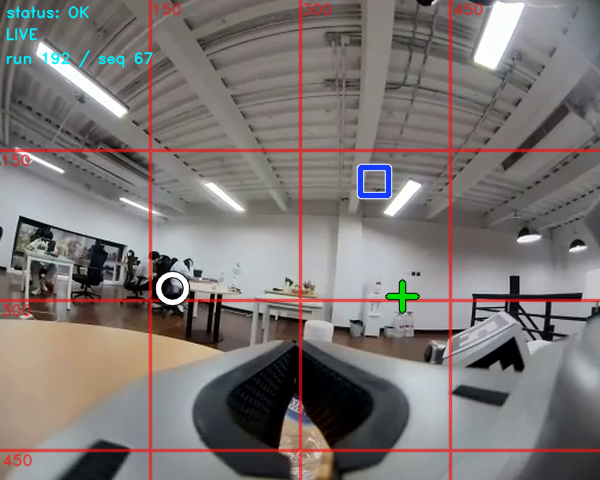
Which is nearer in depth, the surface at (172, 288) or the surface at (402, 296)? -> the surface at (172, 288)
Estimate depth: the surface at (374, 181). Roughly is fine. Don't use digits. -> three hundred eight centimetres
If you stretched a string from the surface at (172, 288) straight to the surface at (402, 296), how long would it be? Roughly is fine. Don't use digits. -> four hundred thirty-three centimetres
